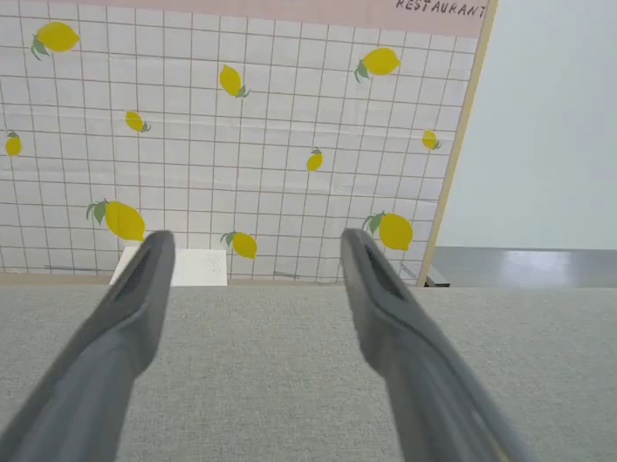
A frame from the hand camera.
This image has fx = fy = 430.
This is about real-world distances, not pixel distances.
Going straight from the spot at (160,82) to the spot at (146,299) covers 764 mm.
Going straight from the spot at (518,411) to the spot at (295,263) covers 685 mm.
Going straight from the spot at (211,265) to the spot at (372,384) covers 603 mm.
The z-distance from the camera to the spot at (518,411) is 316 mm.
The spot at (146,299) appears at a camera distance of 85 mm.
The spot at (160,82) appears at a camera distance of 750 mm.
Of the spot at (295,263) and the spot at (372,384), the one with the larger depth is the spot at (295,263).
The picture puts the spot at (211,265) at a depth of 866 mm.
